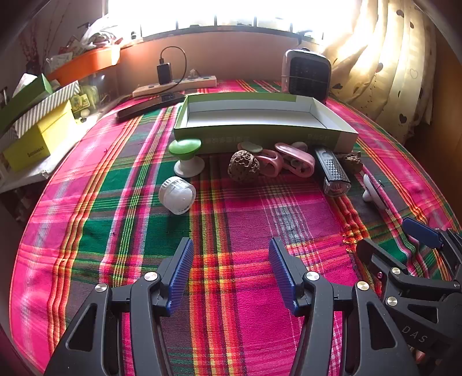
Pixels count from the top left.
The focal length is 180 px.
**Question:** Rotating the image by a half turn, which half holds the dark bar @ <150, 107>, right or left?
**Answer:** Right.

**Question:** Is a left pan the correct fix for the dark bar @ <150, 107> being off-centre?
**Answer:** Yes.

**Question:** If a scanner read the photo column by column starting from the right, which would it reach first: the green-topped knob @ <186, 156> or the black lamp @ <332, 170>?
**Answer:** The black lamp.

**Question:** Moving the small heater @ <307, 75> only sideways to close the gap with the white round cap @ <177, 195>, does it go right or left?
**Answer:** Left.

**Question:** Suppose the picture is spun 180°: on which side of the black lamp @ <332, 170> does the green-topped knob @ <186, 156> land, right or left?
**Answer:** Right.

